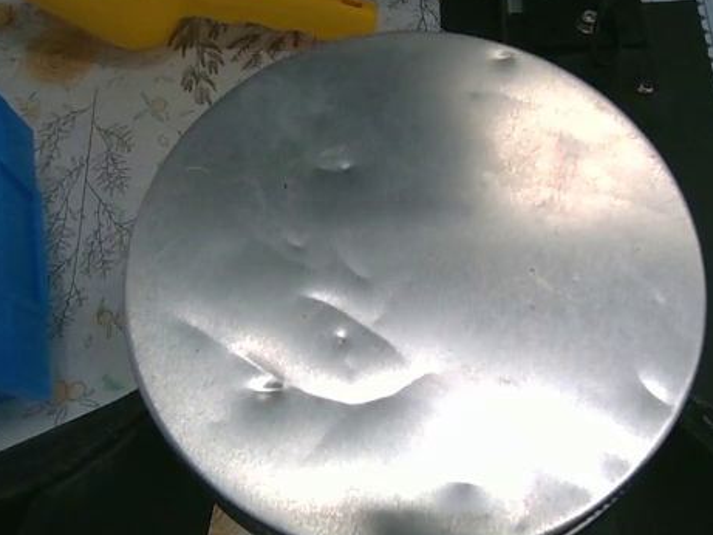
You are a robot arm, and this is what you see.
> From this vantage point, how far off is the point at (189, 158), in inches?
The camera is 4.0 in from the point at (189, 158).
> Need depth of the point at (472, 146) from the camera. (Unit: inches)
Around 3.9 in.
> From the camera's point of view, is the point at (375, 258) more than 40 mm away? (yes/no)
yes
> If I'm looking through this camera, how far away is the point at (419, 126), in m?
The depth is 0.100 m.
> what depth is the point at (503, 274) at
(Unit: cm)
That's 9.0 cm.
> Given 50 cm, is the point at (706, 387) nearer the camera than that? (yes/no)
yes
